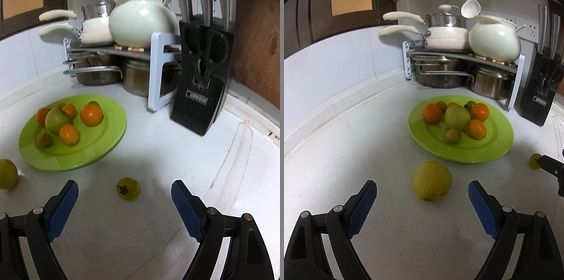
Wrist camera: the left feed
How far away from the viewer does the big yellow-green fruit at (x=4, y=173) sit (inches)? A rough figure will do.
6 inches
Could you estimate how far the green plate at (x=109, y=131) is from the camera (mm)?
243 millimetres
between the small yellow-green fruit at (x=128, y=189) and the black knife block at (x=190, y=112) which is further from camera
the black knife block
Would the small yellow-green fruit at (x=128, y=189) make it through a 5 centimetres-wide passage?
yes
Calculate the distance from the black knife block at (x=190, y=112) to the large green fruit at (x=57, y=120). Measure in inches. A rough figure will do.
9 inches
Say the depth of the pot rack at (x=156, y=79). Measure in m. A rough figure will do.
0.23 metres
